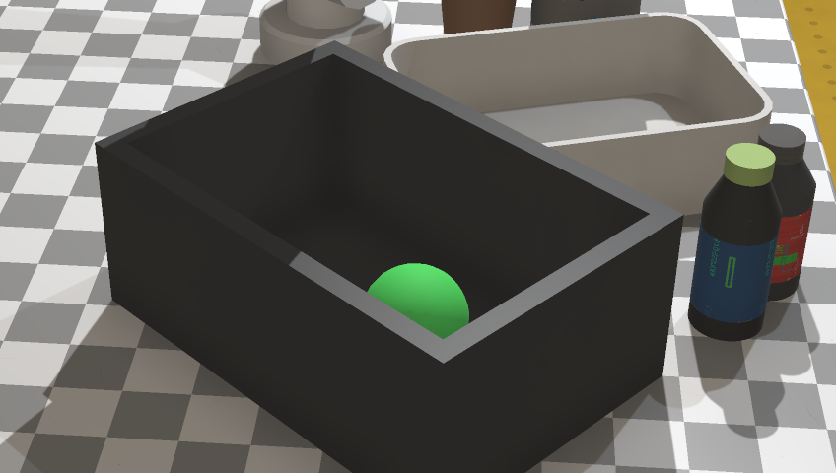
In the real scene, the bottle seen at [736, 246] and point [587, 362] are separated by 136 millimeters, point to point.
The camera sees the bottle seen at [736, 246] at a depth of 995 millimeters.
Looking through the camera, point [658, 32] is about 1269 millimeters away.
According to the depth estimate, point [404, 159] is 1085 millimeters from the camera.
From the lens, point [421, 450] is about 866 millimeters away.
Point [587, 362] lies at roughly 928 millimeters from the camera.
